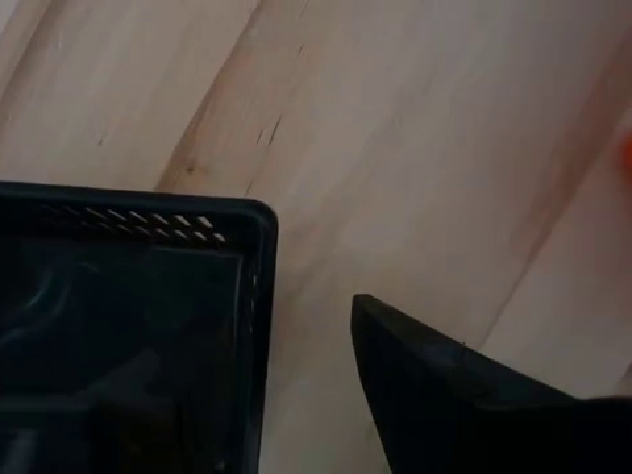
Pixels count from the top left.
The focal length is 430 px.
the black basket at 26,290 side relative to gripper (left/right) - Left.
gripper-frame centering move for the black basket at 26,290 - 105 mm to the left, 22 mm down.
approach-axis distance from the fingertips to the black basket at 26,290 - 59 mm.
